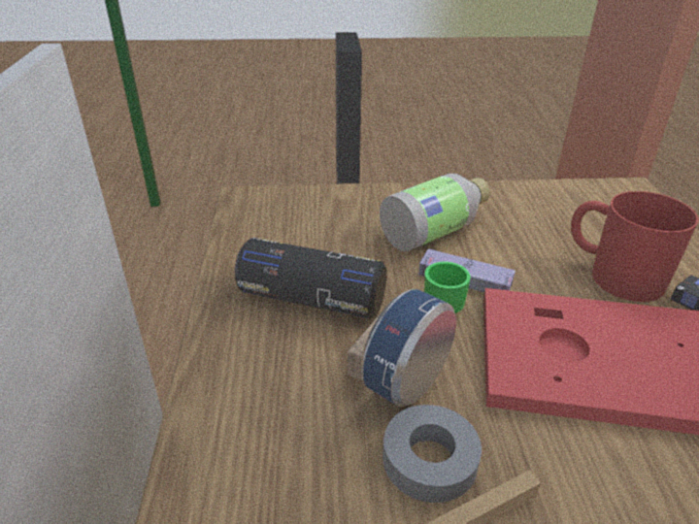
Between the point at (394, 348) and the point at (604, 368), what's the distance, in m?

0.184 meters.

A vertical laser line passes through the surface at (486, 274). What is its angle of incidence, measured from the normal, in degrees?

1 deg.

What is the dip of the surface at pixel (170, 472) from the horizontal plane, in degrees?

0 deg.

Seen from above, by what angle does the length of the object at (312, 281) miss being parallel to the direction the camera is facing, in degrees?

73 deg.

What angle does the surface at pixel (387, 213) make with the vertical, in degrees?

0 deg.

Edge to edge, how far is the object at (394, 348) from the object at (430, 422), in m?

0.005 meters.

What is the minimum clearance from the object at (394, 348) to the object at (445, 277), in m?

0.051 meters.

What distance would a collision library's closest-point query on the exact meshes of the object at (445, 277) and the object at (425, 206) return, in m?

0.049 meters.

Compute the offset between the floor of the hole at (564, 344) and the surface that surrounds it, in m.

0.010 meters.

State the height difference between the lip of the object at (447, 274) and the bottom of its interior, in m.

0.026 meters.

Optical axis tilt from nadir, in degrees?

54 deg.

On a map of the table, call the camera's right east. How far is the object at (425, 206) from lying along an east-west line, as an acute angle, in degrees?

37 deg.

